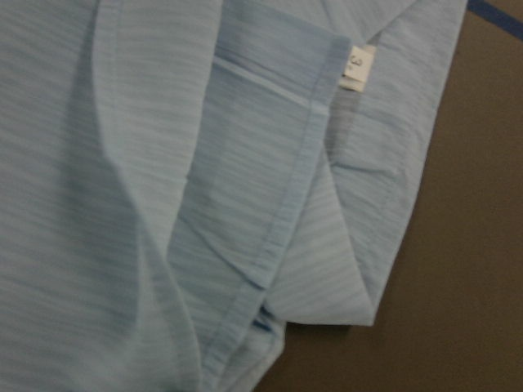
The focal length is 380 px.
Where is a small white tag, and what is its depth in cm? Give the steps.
Position in the image: (358, 65)
Edges: (347, 63), (370, 70)
Apparent size = √((370 − 347)² + (70 − 63)²) = 24 px
True size ≈ 1.1 cm
Distance = focal length × true size ÷ apparent size = 380 × 1.1 ÷ 24 = 17.4 cm
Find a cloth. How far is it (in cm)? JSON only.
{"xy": [202, 196], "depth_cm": 15.4}
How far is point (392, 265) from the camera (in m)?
0.173
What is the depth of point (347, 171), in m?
0.171
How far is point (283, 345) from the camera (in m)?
0.158
